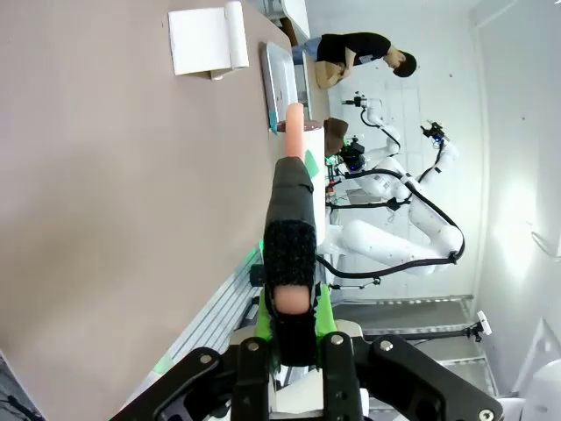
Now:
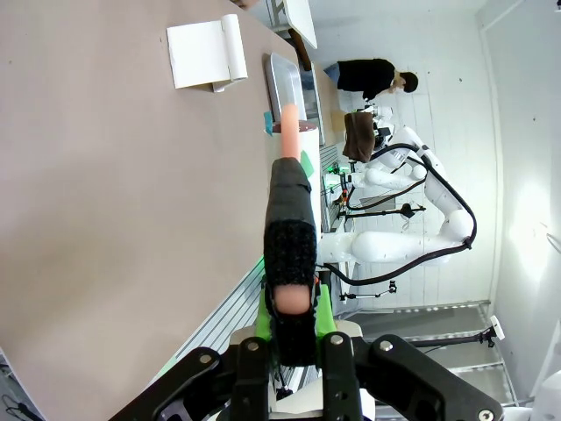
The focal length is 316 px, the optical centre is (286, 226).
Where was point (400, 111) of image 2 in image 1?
[389, 104]
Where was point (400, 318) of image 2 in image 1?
[382, 310]
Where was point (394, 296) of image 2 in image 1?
[378, 287]
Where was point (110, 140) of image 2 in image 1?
[109, 126]
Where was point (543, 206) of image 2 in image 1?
[529, 204]
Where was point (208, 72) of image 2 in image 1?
[209, 59]
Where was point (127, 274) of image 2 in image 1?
[125, 265]
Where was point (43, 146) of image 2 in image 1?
[42, 130]
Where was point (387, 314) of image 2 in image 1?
[370, 305]
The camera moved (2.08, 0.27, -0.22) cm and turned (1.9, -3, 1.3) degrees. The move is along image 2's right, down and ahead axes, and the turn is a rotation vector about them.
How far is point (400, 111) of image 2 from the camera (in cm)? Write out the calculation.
In image 1: (389, 104)
Lens distortion: too large to triangulate
Depth by eye ≈ 359.4 cm
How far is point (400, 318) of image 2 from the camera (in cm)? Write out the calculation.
In image 1: (382, 310)
Lens distortion: too large to triangulate
Depth by eye ≈ 428.2 cm
